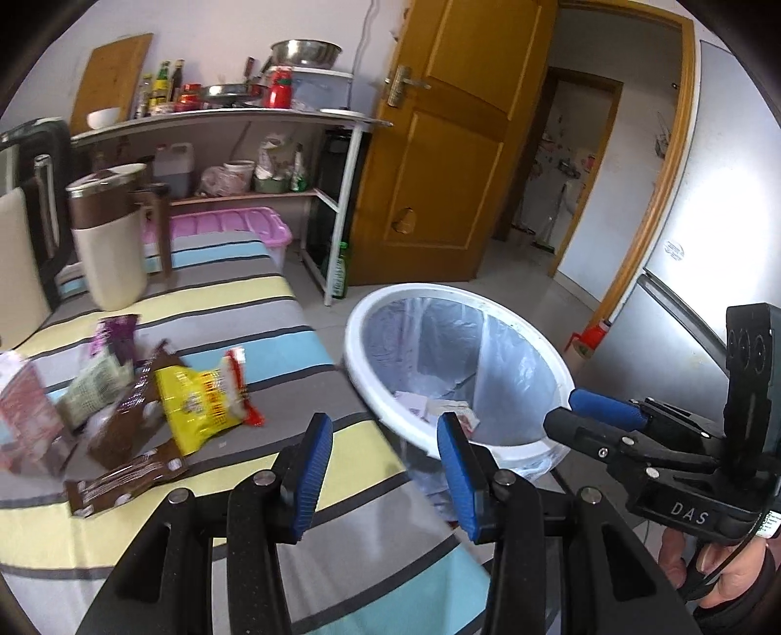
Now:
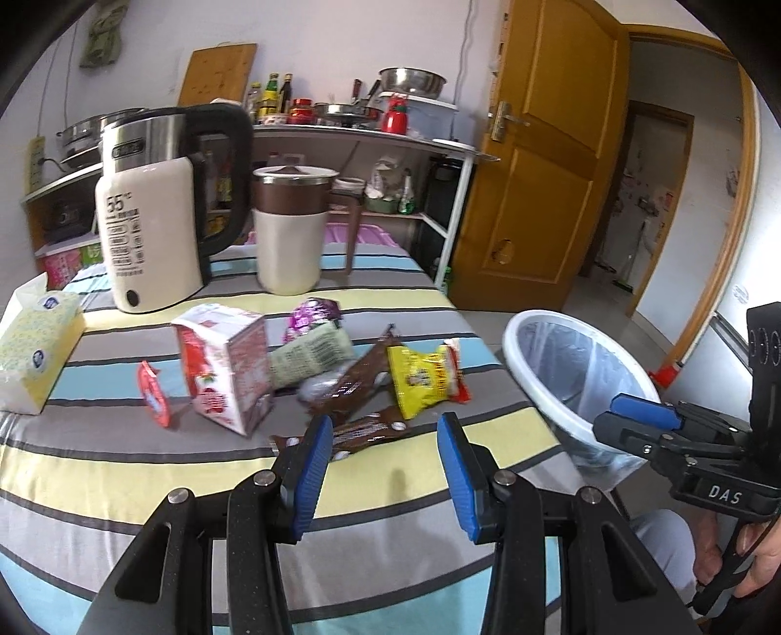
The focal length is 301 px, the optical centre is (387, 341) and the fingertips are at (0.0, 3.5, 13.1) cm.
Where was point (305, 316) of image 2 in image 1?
[97, 341]
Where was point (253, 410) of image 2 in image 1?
[49, 454]
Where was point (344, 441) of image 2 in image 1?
[122, 485]
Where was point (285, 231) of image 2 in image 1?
[94, 245]
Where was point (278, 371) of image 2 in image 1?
[73, 408]
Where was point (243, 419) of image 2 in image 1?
[43, 464]
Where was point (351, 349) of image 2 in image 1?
[126, 376]
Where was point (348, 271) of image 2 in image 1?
[169, 272]
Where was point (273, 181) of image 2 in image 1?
[82, 194]
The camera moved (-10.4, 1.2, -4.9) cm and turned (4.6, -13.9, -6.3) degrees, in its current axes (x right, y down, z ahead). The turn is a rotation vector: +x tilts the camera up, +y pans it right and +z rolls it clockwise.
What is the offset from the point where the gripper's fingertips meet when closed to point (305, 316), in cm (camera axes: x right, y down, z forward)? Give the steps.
In image 1: (97, 341)
Lens distortion: too large to triangulate
Depth by eye ≈ 24.0 cm
Right of the camera ≈ -6.7 cm
Down from the camera ≈ -2.0 cm
From the fingertips = (right, down, depth) - fingertips = (-6.7, -2.0, 24.0) - (0.0, 3.5, 13.1) = (-6.7, -5.5, 10.9) cm
Between the fingers? no
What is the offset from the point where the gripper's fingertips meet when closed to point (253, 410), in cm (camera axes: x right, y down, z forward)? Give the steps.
In image 1: (49, 454)
Lens distortion: too large to triangulate
Depth by eye ≈ 17.2 cm
Right of the camera ≈ -8.4 cm
Down from the camera ≈ 4.3 cm
From the fingertips = (right, down, depth) - fingertips = (-8.4, 4.3, 17.2) - (0.0, 3.5, 13.1) = (-8.4, 0.8, 4.1) cm
Between the fingers? no
